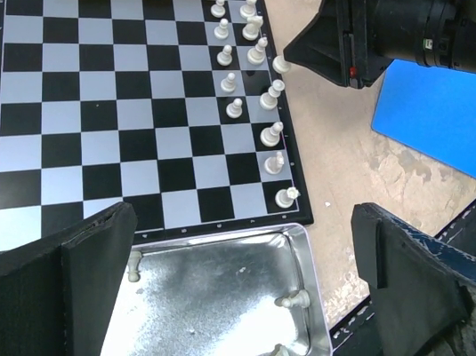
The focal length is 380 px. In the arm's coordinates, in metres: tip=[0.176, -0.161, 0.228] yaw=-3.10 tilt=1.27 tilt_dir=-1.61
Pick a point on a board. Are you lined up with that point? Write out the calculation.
Board: pixel (108, 130)
Spot straight below the gripper: (191, 271)
Gap right in the picture ~ -0.087 m
Gap up in the picture ~ 0.119 m
Picture right, in the arm's axes = (cos(yaw), sin(yaw)) = (cos(-3.10), sin(-3.10)) = (-0.999, -0.042)
Picture up, in the arm's axes = (-sin(yaw), cos(yaw)) = (0.042, -0.999)
Move = gap right * picture right + gap up * picture up = -0.087 * (-0.999, -0.042) + 0.119 * (0.042, -0.999) = (0.092, -0.115) m
Target = tip + move = (0.176, -0.161) + (0.092, -0.115) = (0.268, -0.276) m
Length of the move = sqrt(0.092**2 + (-0.115)**2) = 0.147 m
Lined up (within 0.02 m)? 0.147 >= 0.02, so no
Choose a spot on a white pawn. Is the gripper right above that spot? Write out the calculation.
White pawn: pixel (216, 10)
Spot straight below the gripper: (191, 271)
Gap right in the picture ~ 0.001 m
Gap up in the picture ~ 0.277 m
Picture right, in the arm's axes = (cos(yaw), sin(yaw)) = (cos(-3.10), sin(-3.10)) = (-0.999, -0.042)
Picture up, in the arm's axes = (-sin(yaw), cos(yaw)) = (0.042, -0.999)
Move = gap right * picture right + gap up * picture up = 0.001 * (-0.999, -0.042) + 0.277 * (0.042, -0.999) = (0.011, -0.277) m
Target = tip + move = (0.176, -0.161) + (0.011, -0.277) = (0.187, -0.438) m
Length of the move = sqrt(0.011**2 + (-0.277)**2) = 0.277 m
Lined up (within 0.02 m)? 0.277 >= 0.02, so no
